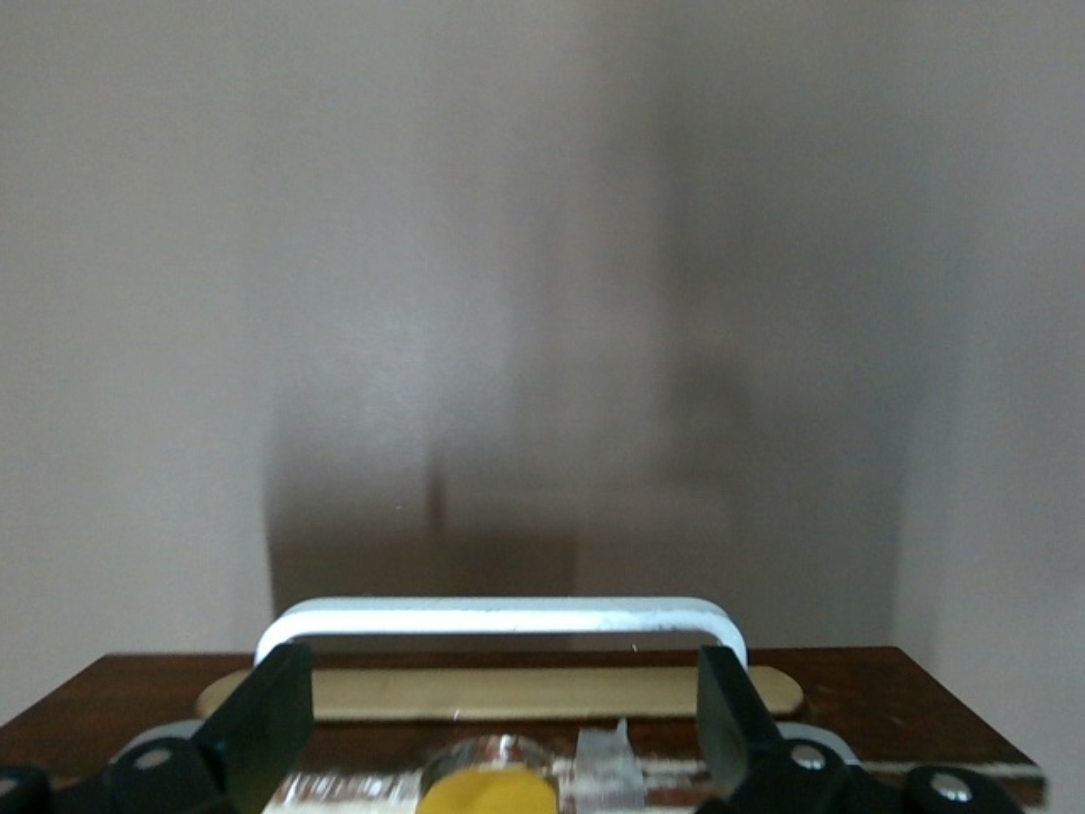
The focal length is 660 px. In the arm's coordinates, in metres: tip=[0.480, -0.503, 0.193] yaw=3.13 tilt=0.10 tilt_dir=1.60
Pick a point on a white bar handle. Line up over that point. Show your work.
White bar handle: at (502, 618)
Where the gripper would land: (527, 460)
Gap right in the picture: about -0.005 m
Gap up in the picture: about -0.017 m
Picture right, in the arm's axes = (cos(yaw), sin(yaw)) = (cos(3.13), sin(3.13)) = (-1.000, 0.012)
Picture up, in the arm's axes = (-sin(yaw), cos(yaw)) = (-0.012, -1.000)
Move = gap right * picture right + gap up * picture up = -0.005 * (-1.000, 0.012) + (-0.017) * (-0.012, -1.000) = (0.005, 0.017) m
Goal = tip + move = (0.480, -0.503) + (0.005, 0.017) = (0.485, -0.486) m
Distance to move = sqrt(0.005^2 + 0.017^2) = 0.018 m
Lined up to begin with (within 0.02 m)? 0.018 < 0.02, so yes
